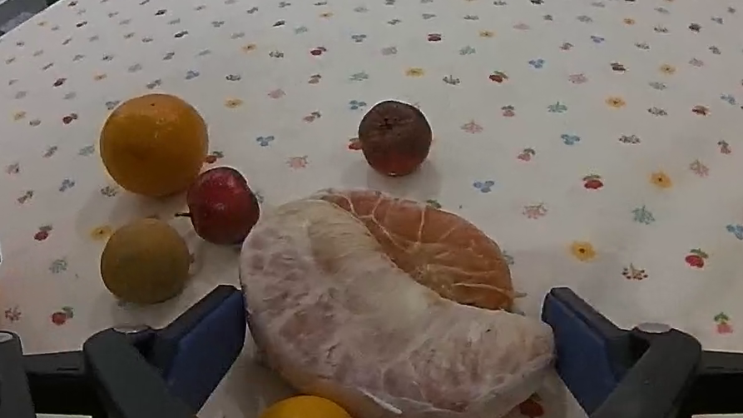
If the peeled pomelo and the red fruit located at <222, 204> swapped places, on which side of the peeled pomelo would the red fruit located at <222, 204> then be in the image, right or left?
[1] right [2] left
1
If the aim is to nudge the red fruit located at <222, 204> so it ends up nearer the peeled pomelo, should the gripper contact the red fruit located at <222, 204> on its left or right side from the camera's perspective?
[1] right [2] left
2
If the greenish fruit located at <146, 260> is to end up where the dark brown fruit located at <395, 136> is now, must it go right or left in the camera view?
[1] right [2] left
1
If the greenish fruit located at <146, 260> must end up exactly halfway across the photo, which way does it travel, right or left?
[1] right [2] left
1
